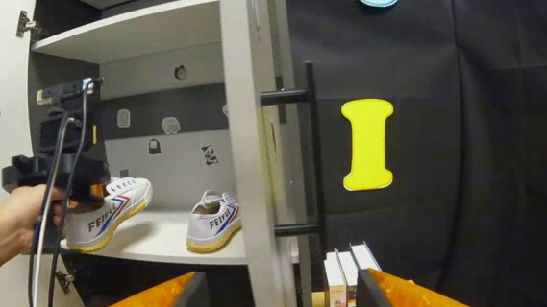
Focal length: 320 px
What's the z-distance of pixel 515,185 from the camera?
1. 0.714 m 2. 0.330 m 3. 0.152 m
1. 0.714 m
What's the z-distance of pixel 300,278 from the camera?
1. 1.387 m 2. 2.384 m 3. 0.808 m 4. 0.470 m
4. 0.470 m
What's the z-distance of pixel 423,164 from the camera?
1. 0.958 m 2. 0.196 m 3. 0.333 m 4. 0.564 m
1. 0.958 m
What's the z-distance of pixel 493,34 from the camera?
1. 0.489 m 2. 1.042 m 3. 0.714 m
3. 0.714 m
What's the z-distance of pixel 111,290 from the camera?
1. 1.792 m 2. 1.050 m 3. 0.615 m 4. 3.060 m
3. 0.615 m
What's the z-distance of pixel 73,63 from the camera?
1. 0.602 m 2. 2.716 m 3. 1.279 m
1. 0.602 m
